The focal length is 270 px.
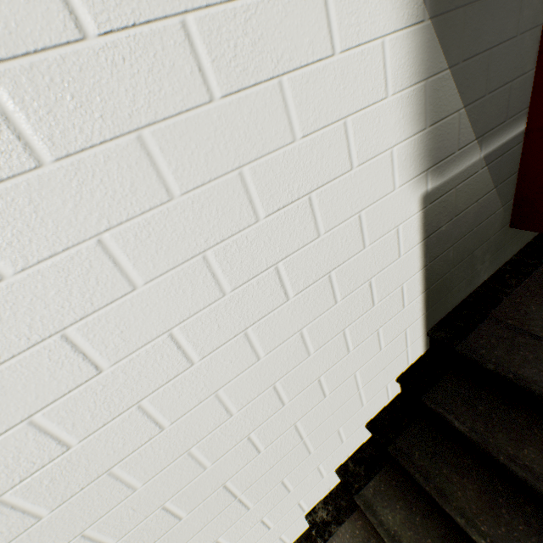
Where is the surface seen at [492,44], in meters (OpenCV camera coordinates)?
(0.90, -0.92, 1.10)

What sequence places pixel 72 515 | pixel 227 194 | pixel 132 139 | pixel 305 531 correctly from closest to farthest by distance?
pixel 132 139 → pixel 227 194 → pixel 72 515 → pixel 305 531

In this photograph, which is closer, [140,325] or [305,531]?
[140,325]

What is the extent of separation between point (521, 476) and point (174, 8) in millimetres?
2041

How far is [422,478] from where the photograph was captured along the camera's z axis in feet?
4.61

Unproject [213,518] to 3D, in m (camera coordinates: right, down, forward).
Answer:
(-0.27, 1.14, 1.25)

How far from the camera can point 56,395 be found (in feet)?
2.37

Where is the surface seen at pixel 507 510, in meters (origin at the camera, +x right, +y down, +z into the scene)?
(1.07, 1.08, 1.23)

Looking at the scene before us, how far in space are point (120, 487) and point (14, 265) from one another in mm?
828

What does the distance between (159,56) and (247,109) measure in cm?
22

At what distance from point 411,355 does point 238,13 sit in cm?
181

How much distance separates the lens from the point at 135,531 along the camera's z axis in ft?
3.39

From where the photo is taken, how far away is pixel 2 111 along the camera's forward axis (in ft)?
1.65

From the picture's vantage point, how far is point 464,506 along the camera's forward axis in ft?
4.19

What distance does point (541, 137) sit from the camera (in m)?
1.41

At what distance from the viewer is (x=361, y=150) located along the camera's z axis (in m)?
0.95

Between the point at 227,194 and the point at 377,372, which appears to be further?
the point at 377,372

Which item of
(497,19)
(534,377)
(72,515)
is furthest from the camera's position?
(534,377)

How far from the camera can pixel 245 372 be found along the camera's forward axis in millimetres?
1039

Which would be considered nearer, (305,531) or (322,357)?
(322,357)

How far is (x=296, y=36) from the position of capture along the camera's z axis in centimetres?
72

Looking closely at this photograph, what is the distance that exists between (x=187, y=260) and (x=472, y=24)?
4.42 ft

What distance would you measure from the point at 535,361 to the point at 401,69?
150 centimetres
